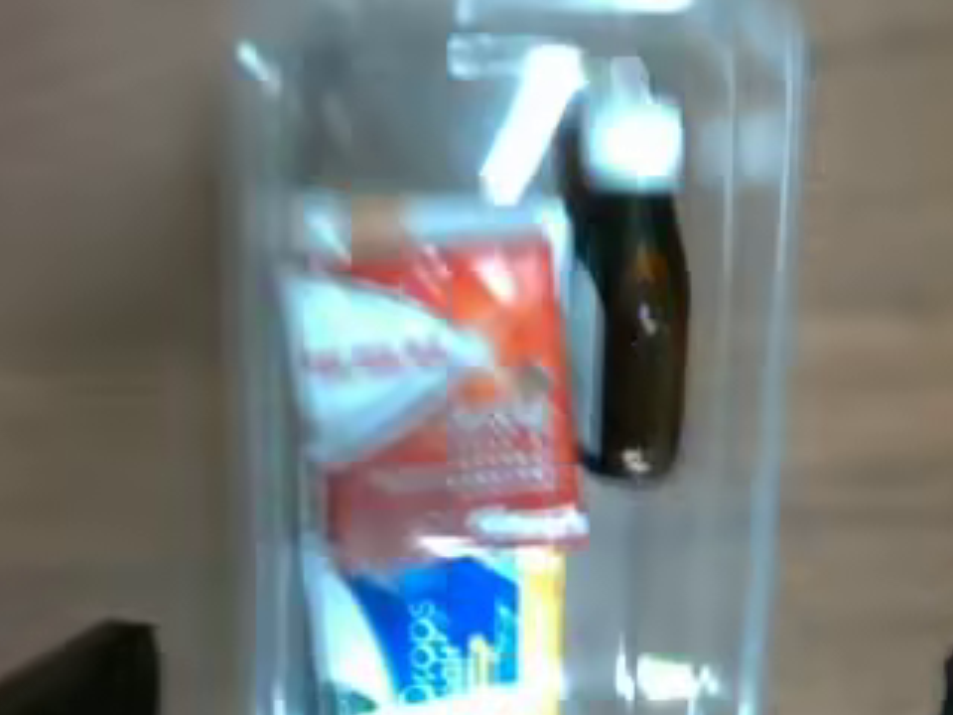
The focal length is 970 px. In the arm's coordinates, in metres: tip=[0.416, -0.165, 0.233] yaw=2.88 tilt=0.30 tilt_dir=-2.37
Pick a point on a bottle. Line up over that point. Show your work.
Bottle: at (623, 177)
Spot straight below the gripper: (446, 345)
Gap right in the image ≈ 0.053 m
Gap up in the image ≈ 0.041 m
Image right, in the arm's axes = (cos(yaw), sin(yaw)) = (cos(2.88), sin(2.88)) = (-0.966, 0.259)
Image up, in the arm's axes = (-sin(yaw), cos(yaw)) = (-0.259, -0.966)
Move = gap right × image right + gap up × image up = 0.053 × (-0.966, 0.259) + 0.041 × (-0.259, -0.966) = (-0.062, -0.026) m
Goal = tip + move = (0.416, -0.165) + (-0.062, -0.026) = (0.354, -0.191) m
Length of the move = √((-0.062)² + (-0.026)²) = 0.067 m
Lined up before the move (within 0.02 m)? 0.067 ≥ 0.02, so no
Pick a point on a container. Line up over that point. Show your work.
Container: at (412, 61)
Spot straight below the gripper: (446, 345)
Gap right in the image ≈ -0.006 m
Gap up in the image ≈ 0.075 m
Image right, in the arm's axes = (cos(yaw), sin(yaw)) = (cos(2.88), sin(2.88)) = (-0.966, 0.259)
Image up, in the arm's axes = (-sin(yaw), cos(yaw)) = (-0.259, -0.966)
Move = gap right × image right + gap up × image up = -0.006 × (-0.966, 0.259) + 0.075 × (-0.259, -0.966) = (-0.014, -0.074) m
Goal = tip + move = (0.416, -0.165) + (-0.014, -0.074) = (0.402, -0.239) m
Length of the move = √((-0.014)² + (-0.074)²) = 0.075 m
Lined up before the move (within 0.02 m)? 0.075 ≥ 0.02, so no
